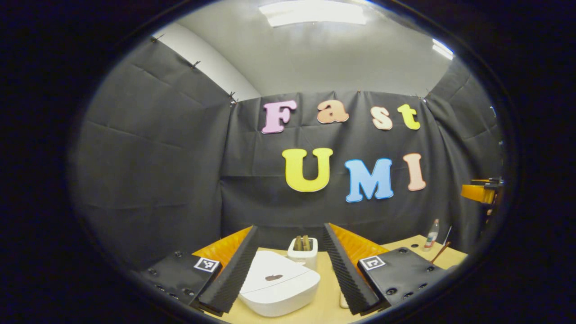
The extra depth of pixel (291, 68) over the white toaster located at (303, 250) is 1743 mm.
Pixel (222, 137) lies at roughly 1173 mm from the camera.
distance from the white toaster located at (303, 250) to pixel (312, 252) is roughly 63 mm
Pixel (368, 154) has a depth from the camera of 884 mm.
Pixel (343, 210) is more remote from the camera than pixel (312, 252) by 338 mm.
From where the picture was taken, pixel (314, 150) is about 987 mm away.
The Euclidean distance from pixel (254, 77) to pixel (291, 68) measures 886 mm.
